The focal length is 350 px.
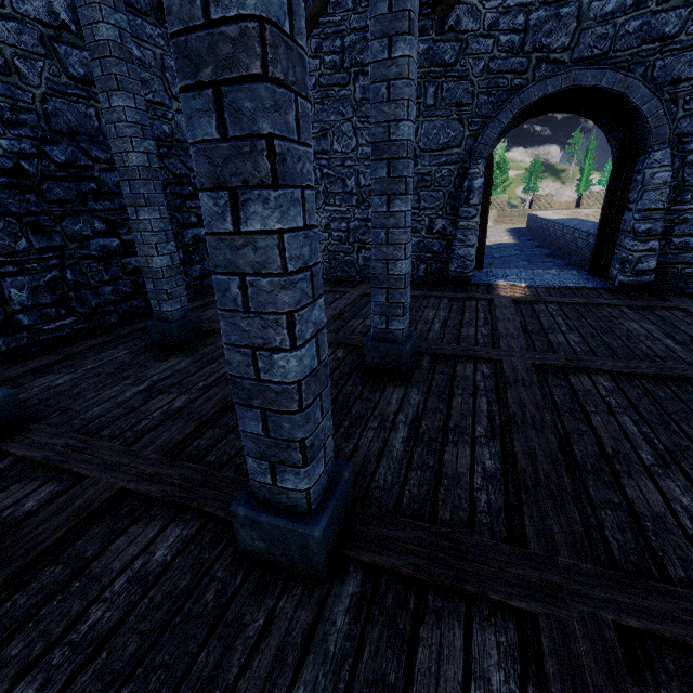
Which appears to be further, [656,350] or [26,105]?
[26,105]

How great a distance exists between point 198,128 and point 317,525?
1.76 meters

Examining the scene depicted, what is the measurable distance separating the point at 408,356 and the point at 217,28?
3.20 meters

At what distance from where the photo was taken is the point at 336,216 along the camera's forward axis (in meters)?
8.65

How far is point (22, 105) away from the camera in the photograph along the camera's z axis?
5059mm

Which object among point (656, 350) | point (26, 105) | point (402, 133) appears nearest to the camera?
point (402, 133)

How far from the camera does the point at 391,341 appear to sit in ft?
12.9

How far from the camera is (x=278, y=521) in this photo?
1.76 metres

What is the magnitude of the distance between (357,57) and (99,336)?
746cm

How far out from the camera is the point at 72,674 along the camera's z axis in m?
1.52

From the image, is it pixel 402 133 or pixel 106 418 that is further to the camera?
pixel 106 418

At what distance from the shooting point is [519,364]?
4.09m

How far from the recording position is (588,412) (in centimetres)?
320

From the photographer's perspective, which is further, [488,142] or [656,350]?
[488,142]

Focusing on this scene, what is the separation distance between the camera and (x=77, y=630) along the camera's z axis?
65.7 inches

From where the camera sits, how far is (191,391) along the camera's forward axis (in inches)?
151

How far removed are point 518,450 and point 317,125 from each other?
8219 millimetres

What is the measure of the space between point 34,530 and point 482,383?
385 cm

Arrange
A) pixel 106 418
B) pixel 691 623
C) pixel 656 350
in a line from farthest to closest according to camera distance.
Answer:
pixel 656 350, pixel 106 418, pixel 691 623

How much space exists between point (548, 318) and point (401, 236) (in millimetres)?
3585

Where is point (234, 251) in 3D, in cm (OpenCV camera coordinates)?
(-43, -36, 133)

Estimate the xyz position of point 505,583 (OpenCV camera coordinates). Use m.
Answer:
(0.81, 1.21, 1.77)

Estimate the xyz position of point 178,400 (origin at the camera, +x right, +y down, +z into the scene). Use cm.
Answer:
(-178, 57, 367)
